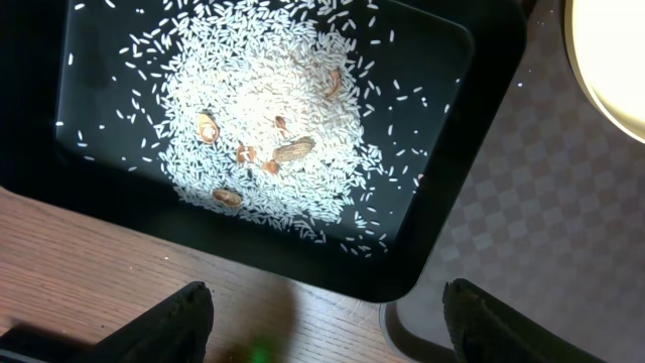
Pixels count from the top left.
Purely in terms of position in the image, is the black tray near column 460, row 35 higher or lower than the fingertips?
Higher.
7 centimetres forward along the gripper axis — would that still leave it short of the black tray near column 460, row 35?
Yes.
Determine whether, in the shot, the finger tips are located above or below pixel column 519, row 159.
Below.
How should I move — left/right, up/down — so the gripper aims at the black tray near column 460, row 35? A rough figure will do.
Right: 8 centimetres, up: 7 centimetres.
